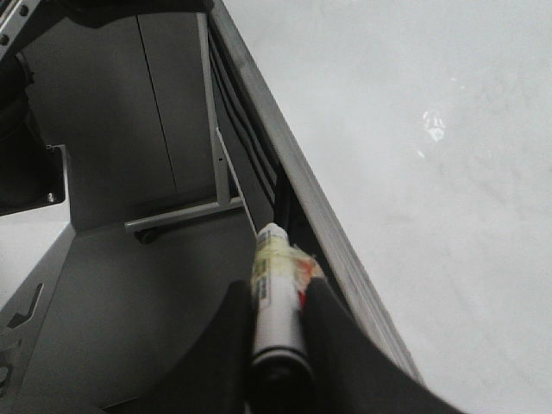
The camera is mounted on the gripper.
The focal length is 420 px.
In this image, the depth of the spot at pixel (88, 132) is roughly 101 cm.
A straight line from the spot at pixel (181, 25) to the spot at pixel (88, 132) would be 35 cm long.
Relative to the camera, the spot at pixel (239, 236) is deeper than the spot at pixel (323, 388) by 127 cm.
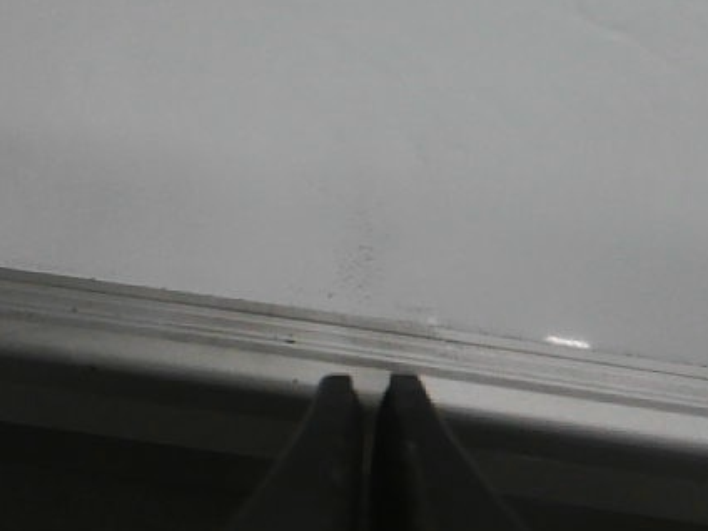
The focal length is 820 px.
In this image, the depth of the spot at pixel (15, 199) is roughly 19 cm.
A straight line from the spot at pixel (707, 278) to the spot at pixel (291, 169) would be 10 cm long.
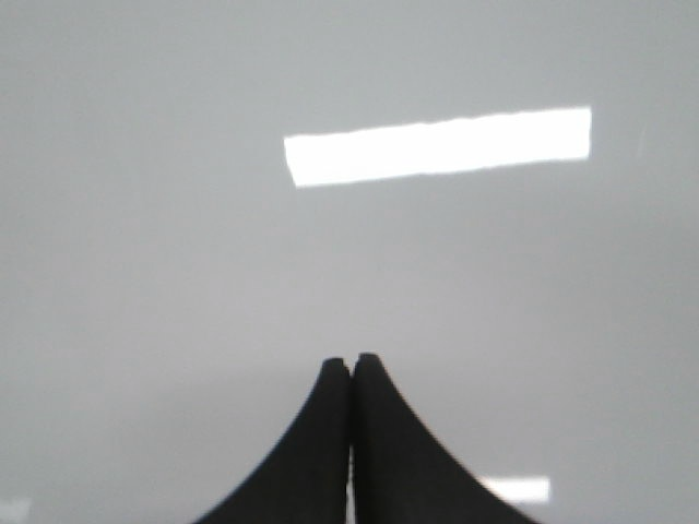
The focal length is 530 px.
In this image, the depth of the spot at pixel (355, 407) is roughly 9 cm.
A straight line from the spot at pixel (355, 407) to the spot at pixel (343, 28) would be 22 cm long.
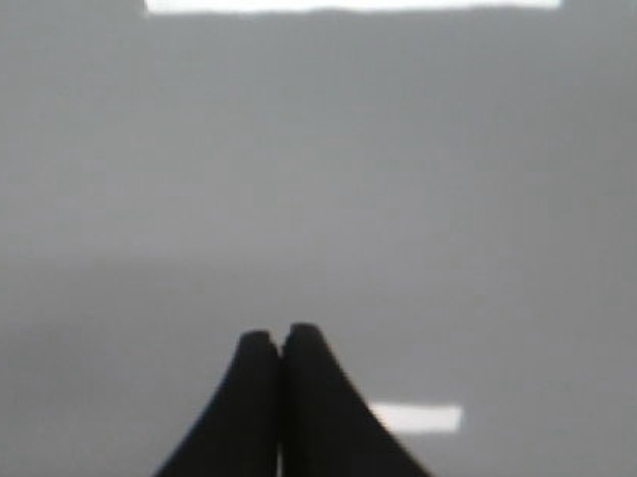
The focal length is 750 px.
In this image, the depth of the spot at pixel (270, 111) is roughly 23 cm.
A straight line from the spot at pixel (89, 62) to the spot at pixel (315, 378) would be 16 cm long.
